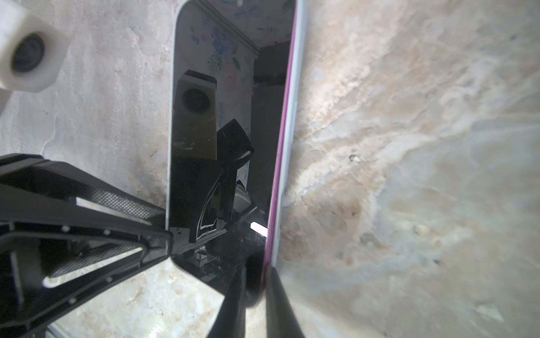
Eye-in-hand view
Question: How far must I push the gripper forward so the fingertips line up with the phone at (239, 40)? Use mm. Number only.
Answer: 57

